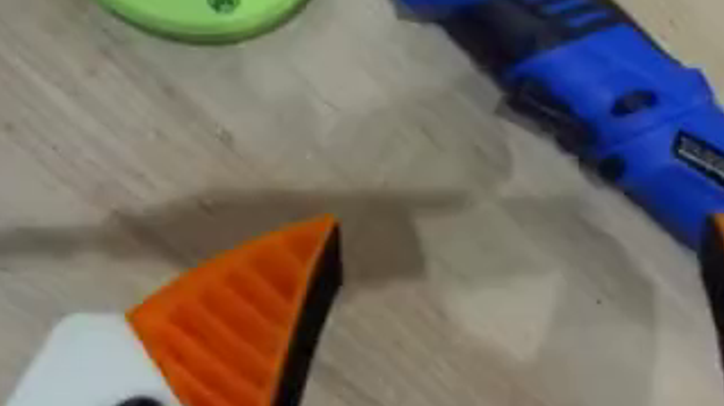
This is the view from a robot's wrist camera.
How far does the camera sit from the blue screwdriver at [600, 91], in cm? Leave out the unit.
27.3
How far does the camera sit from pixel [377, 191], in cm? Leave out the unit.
29.9
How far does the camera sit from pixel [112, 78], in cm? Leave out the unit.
28.4
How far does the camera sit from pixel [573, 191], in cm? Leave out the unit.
31.2
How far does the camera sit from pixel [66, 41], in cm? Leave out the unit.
28.2
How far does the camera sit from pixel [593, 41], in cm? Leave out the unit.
27.2
